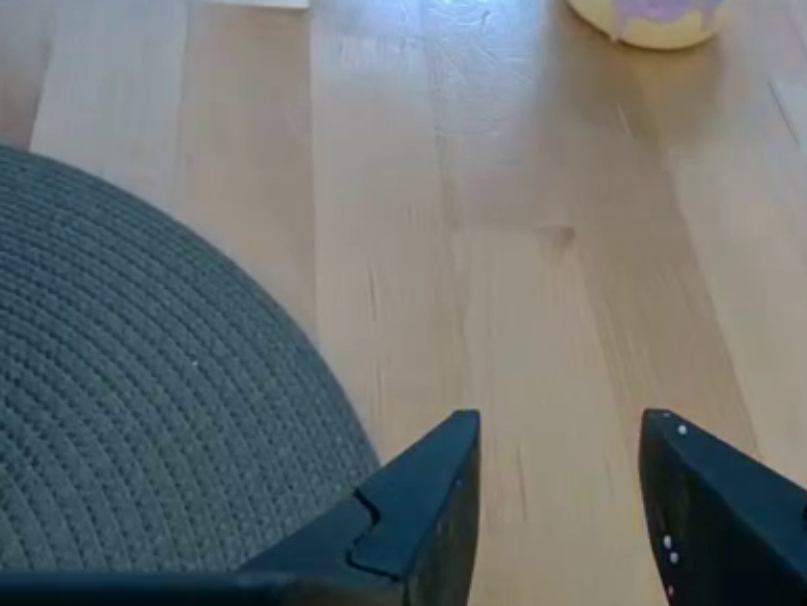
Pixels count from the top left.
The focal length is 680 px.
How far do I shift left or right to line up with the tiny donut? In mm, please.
51 to the right
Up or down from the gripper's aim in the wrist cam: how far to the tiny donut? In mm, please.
86 up
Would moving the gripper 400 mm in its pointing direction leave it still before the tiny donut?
No
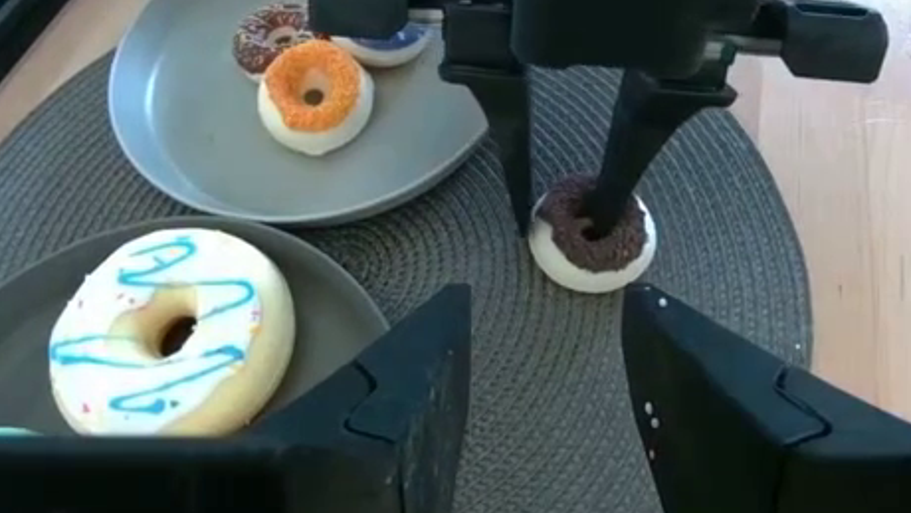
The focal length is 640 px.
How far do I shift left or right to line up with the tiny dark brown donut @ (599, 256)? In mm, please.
30 to the right
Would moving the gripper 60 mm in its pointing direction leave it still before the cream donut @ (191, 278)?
Yes
